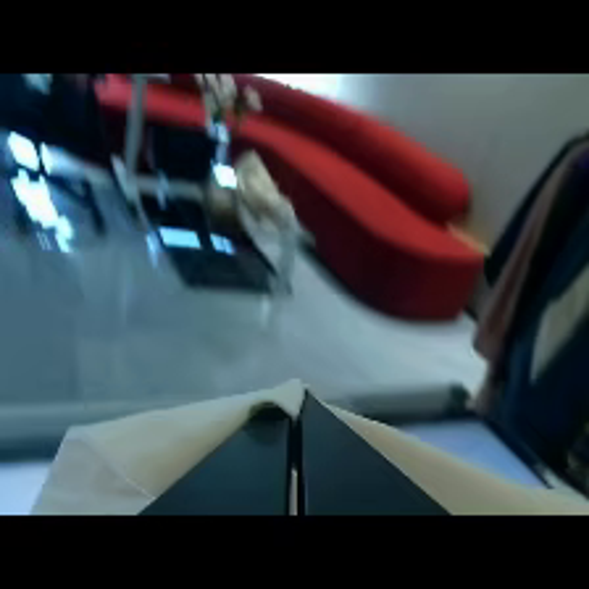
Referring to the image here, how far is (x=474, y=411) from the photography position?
1304 millimetres

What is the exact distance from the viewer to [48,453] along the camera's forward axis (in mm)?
910

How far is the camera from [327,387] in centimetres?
126.4

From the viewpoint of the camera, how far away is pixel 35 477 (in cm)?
86.8

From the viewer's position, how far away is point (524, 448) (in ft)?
3.912

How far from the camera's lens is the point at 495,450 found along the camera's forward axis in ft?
3.919
